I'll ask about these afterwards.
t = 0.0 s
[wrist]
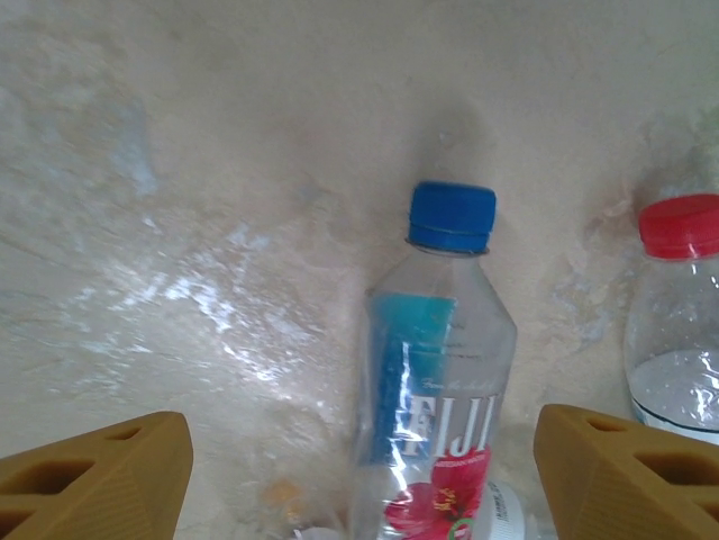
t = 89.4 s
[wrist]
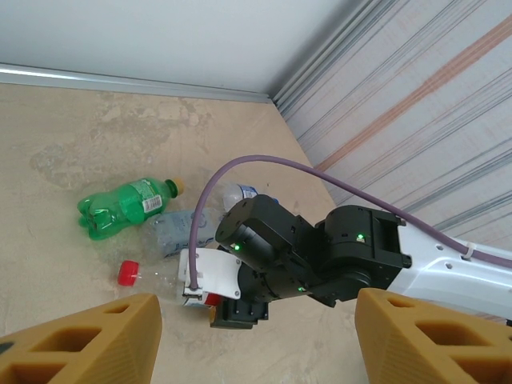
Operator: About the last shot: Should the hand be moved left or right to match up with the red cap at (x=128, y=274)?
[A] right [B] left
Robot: B
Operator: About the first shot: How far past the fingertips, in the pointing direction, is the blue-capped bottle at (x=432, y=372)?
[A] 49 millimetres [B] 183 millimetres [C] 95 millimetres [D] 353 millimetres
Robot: A
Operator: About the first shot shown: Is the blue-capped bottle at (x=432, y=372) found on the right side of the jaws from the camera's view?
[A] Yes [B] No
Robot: A
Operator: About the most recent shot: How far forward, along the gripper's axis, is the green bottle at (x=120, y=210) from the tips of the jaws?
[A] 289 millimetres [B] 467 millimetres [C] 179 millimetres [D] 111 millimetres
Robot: A
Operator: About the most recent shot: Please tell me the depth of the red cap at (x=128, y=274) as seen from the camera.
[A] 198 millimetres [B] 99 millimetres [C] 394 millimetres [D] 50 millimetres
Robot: C
